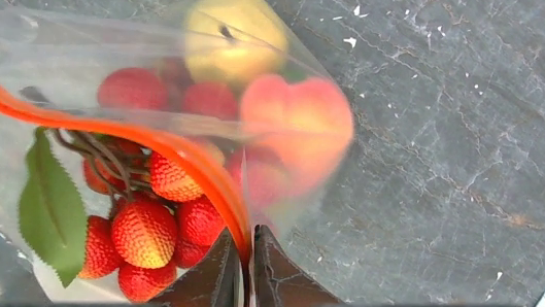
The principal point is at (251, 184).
> From the gripper camera's point of view, where exactly is the green leaf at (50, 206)? Please answer with x, y, z in millimetres using the axes x right, y down, z forward.
(-99, 11, 197)
